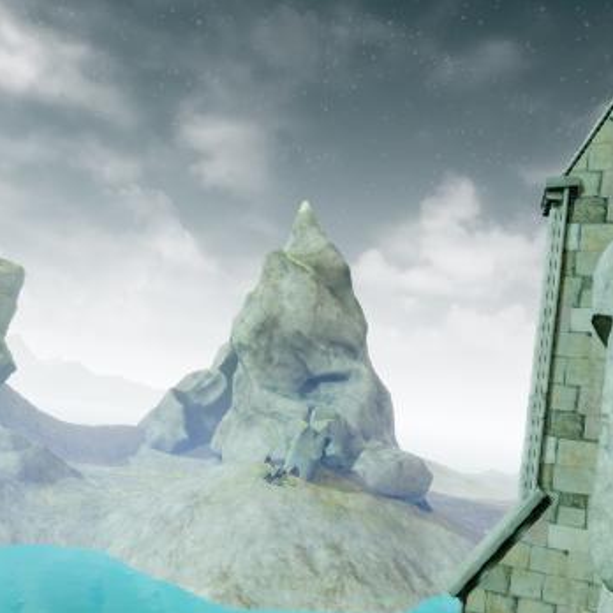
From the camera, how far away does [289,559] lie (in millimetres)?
33364

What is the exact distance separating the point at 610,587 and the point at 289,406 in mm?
46082

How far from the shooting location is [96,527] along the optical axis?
3829cm

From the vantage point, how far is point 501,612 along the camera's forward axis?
8409mm

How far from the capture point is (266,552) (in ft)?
109

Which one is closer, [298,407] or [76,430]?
[298,407]

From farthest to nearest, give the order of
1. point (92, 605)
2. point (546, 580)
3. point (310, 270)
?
point (310, 270), point (92, 605), point (546, 580)

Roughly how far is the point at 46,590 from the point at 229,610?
12.9 m

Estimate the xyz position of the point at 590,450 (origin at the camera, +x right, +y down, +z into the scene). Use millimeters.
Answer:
(4179, 2211, 8612)

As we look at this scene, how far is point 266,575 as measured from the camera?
3201 centimetres

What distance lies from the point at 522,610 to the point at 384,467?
125 feet

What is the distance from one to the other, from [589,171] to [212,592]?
1173 inches

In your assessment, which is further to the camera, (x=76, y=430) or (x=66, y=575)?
(x=76, y=430)

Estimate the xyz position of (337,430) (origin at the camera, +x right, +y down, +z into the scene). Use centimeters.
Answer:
(238, 1054, 4597)

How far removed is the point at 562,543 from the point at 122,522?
36984 millimetres

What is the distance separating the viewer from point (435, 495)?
6421cm

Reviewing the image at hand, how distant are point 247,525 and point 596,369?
3047 centimetres

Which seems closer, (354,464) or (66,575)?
(66,575)

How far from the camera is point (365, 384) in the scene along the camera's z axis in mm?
52997

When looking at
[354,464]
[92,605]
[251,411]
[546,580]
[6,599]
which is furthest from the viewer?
[251,411]

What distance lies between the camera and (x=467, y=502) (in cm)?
6177

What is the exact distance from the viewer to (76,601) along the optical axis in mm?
32229

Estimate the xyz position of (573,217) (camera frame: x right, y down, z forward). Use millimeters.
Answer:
(4025, -1244, 9448)
